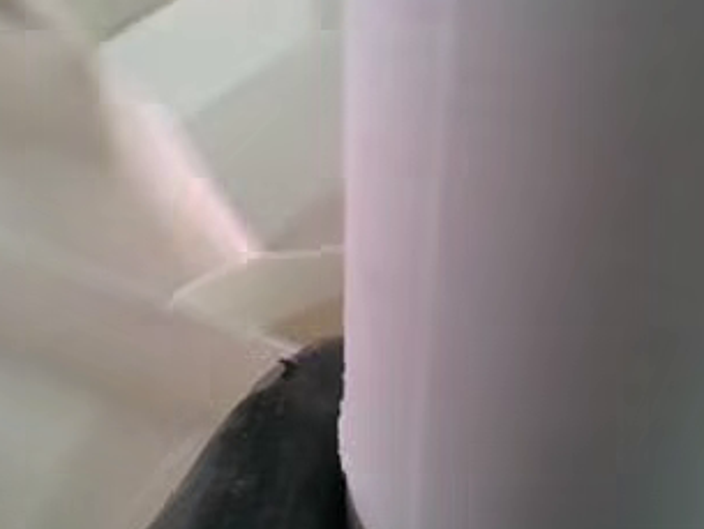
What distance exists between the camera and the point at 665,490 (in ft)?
0.16

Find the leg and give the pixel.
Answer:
[654,197]

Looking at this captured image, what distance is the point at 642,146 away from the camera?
46 millimetres

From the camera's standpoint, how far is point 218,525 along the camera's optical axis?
0.205ft

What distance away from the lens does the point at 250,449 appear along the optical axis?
0.07 metres

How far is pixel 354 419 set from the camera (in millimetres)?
61

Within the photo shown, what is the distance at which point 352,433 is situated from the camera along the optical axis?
0.06 metres

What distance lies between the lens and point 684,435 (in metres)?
0.05

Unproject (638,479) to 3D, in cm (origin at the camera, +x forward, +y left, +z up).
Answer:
(4.9, -1.6, -1.2)

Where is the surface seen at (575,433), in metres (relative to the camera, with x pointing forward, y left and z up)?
(0.049, -0.012, -0.009)

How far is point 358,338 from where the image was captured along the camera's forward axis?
5.8cm
